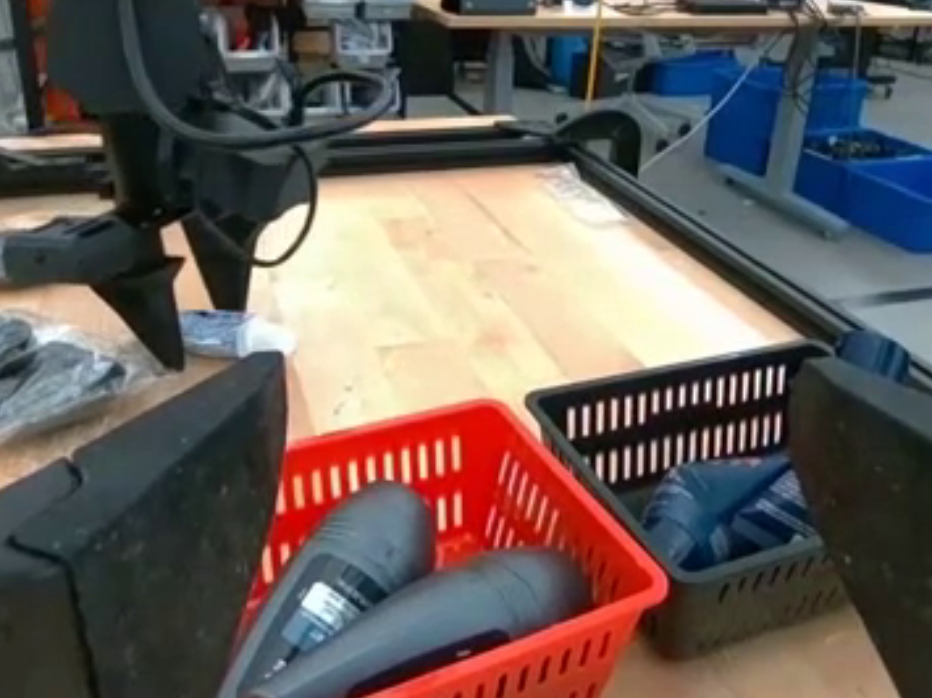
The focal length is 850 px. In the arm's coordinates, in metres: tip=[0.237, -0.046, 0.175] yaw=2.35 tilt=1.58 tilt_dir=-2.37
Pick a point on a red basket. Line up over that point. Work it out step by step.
Red basket: pixel (460, 450)
Where the gripper would land: below the image
Offset right in the image ≈ -0.004 m
Offset up in the image ≈ 0.181 m
Image right, in the arm's axes = (cos(yaw), sin(yaw)) = (cos(2.35), sin(2.35)) = (-0.703, 0.711)
Image up, in the arm's axes = (-sin(yaw), cos(yaw)) = (-0.711, -0.703)
Move = offset right × image right + offset up × image up = -0.004 × (-0.703, 0.711) + 0.181 × (-0.711, -0.703) = (-0.126, -0.130) m
Target = tip + move = (0.237, -0.046) + (-0.126, -0.130) = (0.111, -0.176) m
Length of the move = √((-0.126)² + (-0.130)²) = 0.181 m
Already lined up (within 0.02 m)? 0.181 ≥ 0.02, so no
